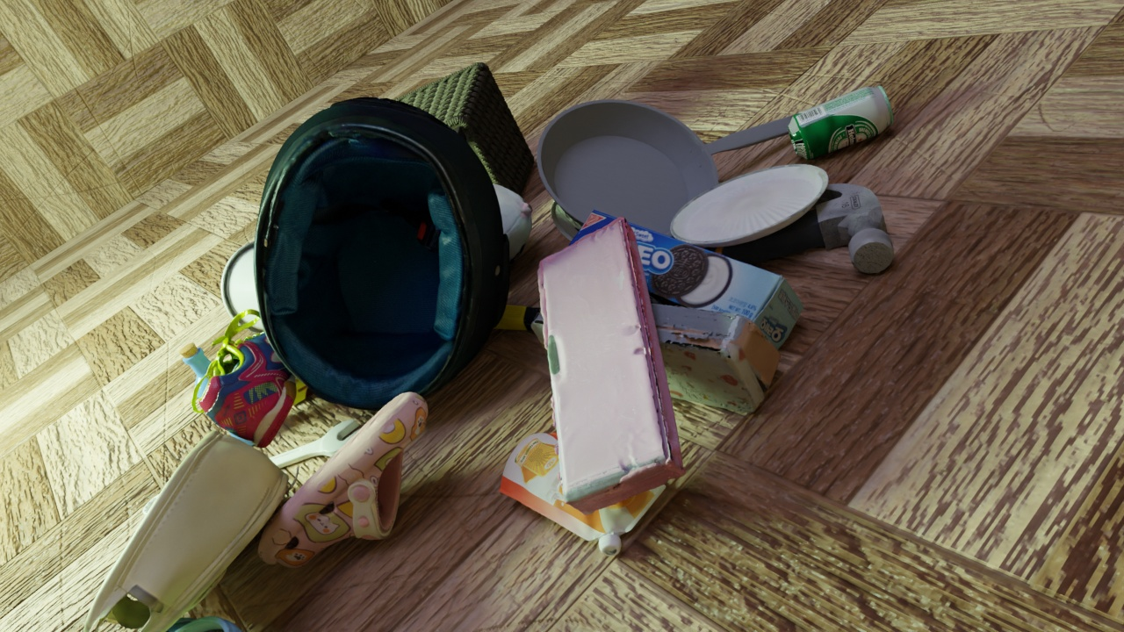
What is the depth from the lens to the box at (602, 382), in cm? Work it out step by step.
Edge pixels: (585, 235), (622, 500)
Physical size parallel to the image plane ≈ 20.5 cm
Size in pixels = sqrt((622 - 585)^2 + (500 - 235)^2) = 268 px
Focal length ≈ 810 px
Distance from the camera = focal length * physical size / size in pixels = 810 * 20.5 / 268 = 62.0 cm
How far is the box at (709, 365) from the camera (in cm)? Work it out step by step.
Edge pixels: (661, 354), (780, 354)
Physical size parallel to the image plane ≈ 9.9 cm
Size in pixels = 780 - 661 = 119 px
Distance from the camera = focal length * physical size / size in pixels = 810 * 9.9 / 119 = 67.4 cm
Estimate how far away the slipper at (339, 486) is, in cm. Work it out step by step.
Edge pixels: (264, 563), (426, 402)
Physical size parallel to the image plane ≈ 19.2 cm
Size in pixels = sqrt((426 - 264)^2 + (563 - 402)^2) = 228 px
Distance from the camera = focal length * physical size / size in pixels = 810 * 19.2 / 228 = 68.2 cm
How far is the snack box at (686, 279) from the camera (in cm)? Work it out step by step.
Edge pixels: (581, 229), (798, 319)
Physical size parallel to the image plane ≈ 21.0 cm
Size in pixels = sqrt((798 - 581)^2 + (319 - 229)^2) = 235 px
Distance from the camera = focal length * physical size / size in pixels = 810 * 21.0 / 235 = 72.4 cm
